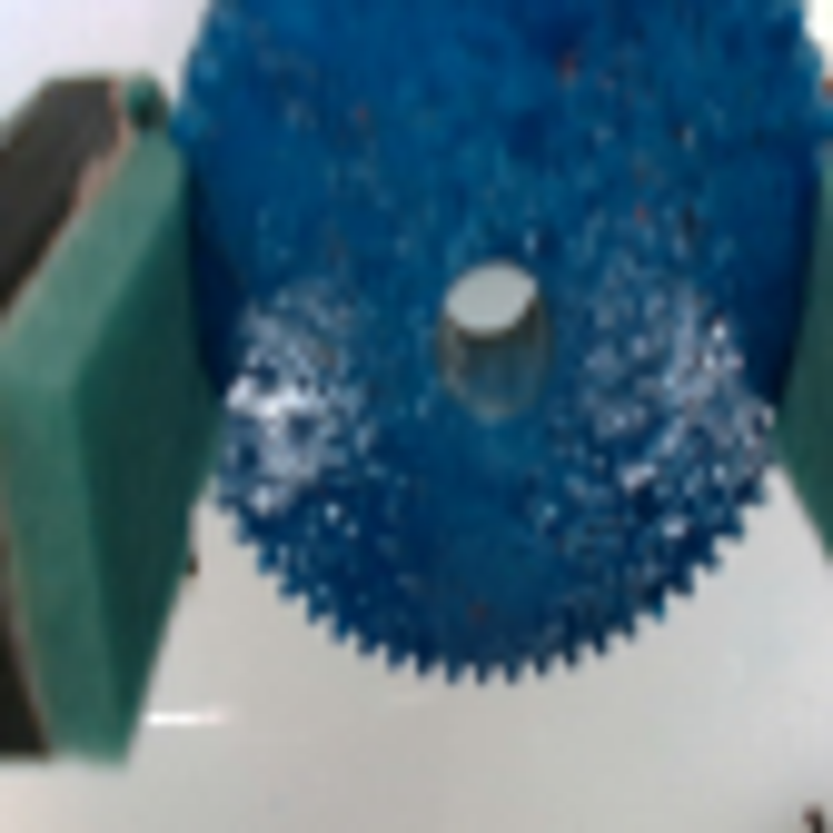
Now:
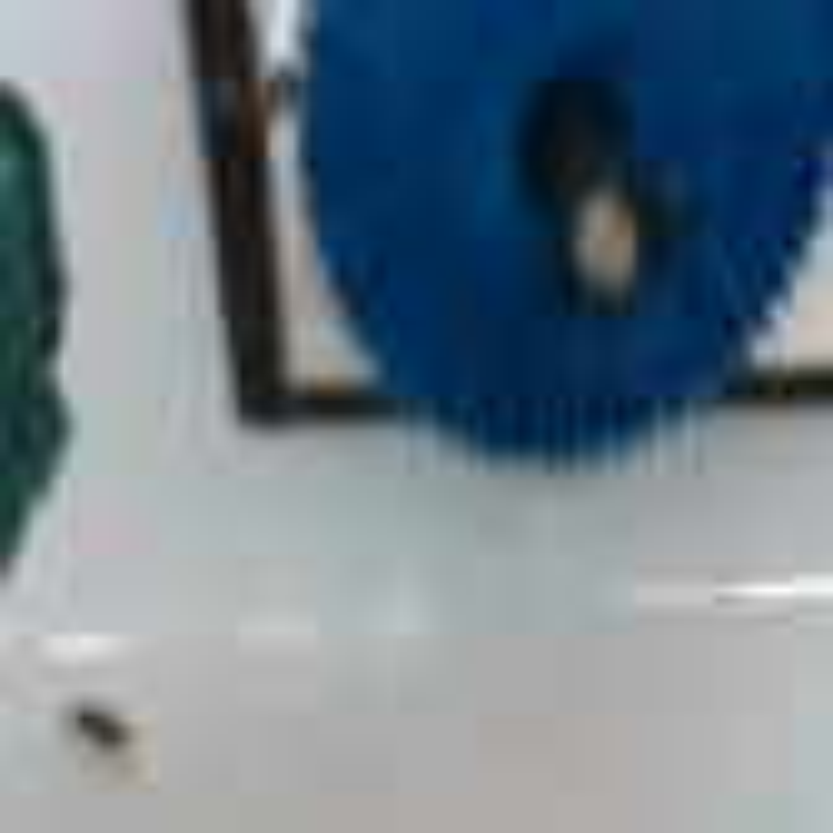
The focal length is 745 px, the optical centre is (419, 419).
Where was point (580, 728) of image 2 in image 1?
[610, 694]
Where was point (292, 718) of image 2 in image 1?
[314, 712]
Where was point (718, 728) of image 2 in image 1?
[746, 681]
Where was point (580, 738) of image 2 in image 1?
[611, 704]
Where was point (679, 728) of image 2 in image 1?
[708, 685]
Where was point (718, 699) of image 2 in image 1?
[745, 651]
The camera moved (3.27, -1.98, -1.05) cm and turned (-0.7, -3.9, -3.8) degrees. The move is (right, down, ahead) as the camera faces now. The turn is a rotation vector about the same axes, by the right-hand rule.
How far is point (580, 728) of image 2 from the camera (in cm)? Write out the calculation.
In image 1: (610, 694)
Lens distortion: too large to triangulate
Depth by eye ~ 40.9 cm
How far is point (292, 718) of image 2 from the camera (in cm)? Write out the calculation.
In image 1: (314, 712)
Lens distortion: too large to triangulate
Depth by eye ~ 41.9 cm
